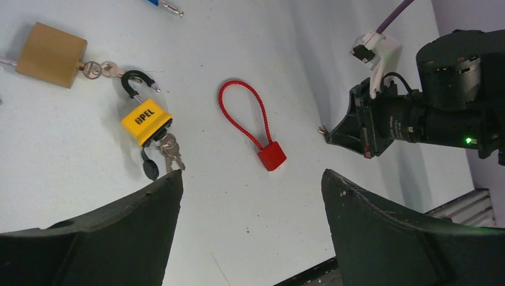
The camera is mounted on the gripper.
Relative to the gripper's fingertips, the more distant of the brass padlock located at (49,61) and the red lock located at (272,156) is the brass padlock.
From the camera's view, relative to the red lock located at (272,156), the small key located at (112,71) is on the left.
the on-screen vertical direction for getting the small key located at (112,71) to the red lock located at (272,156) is down
